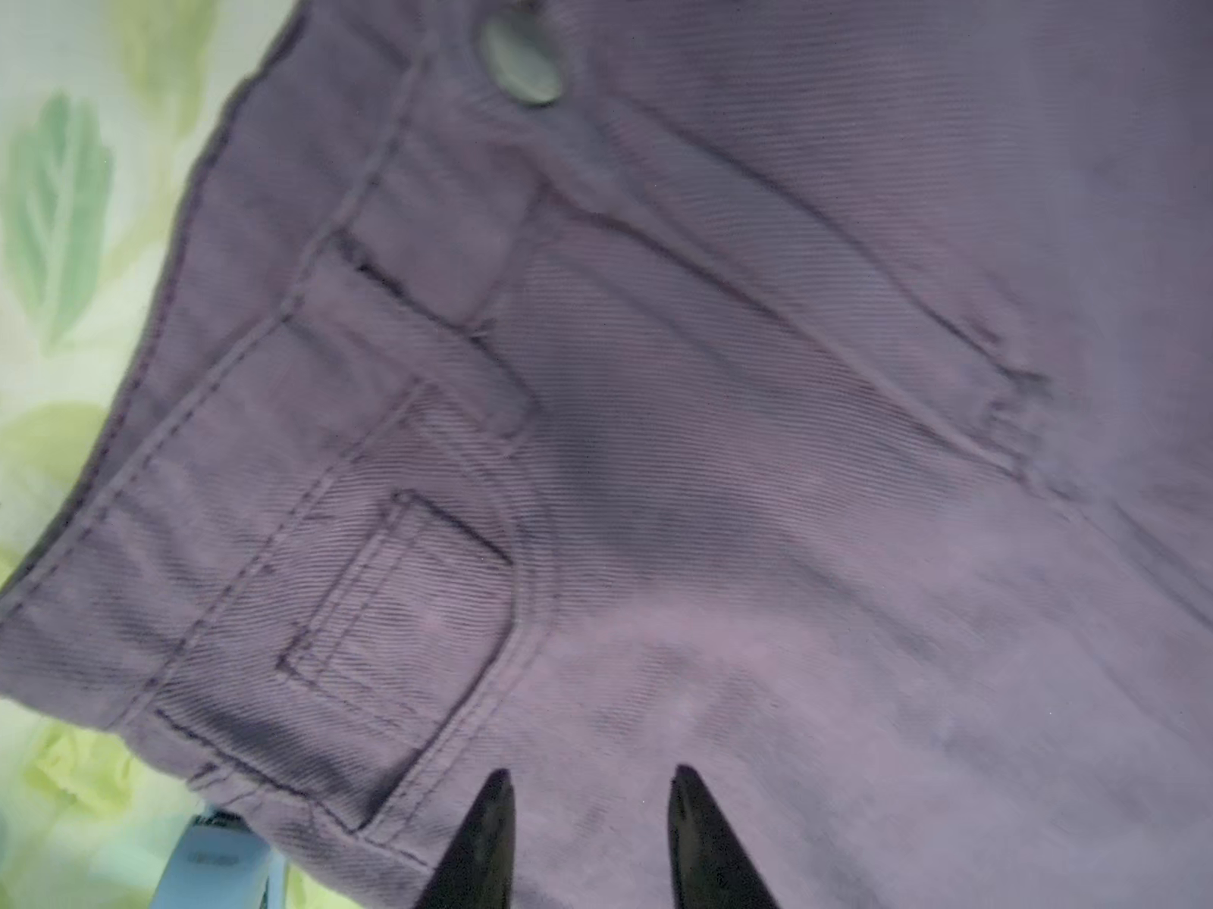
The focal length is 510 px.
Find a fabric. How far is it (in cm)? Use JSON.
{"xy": [752, 414], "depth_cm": 13.9}
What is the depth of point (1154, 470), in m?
0.155
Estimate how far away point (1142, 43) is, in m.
0.127
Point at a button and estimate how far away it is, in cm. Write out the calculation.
Position in the image: (514, 45)
Edge pixels: (486, 69), (552, 47)
Apparent size = sqrt((552 - 486)^2 + (69 - 47)^2) = 70 px
Physical size ≈ 1.5 cm
Depth = focal length * physical size / apparent size = 510 * 1.5 / 70 = 10.9 cm
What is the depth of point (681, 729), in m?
0.159
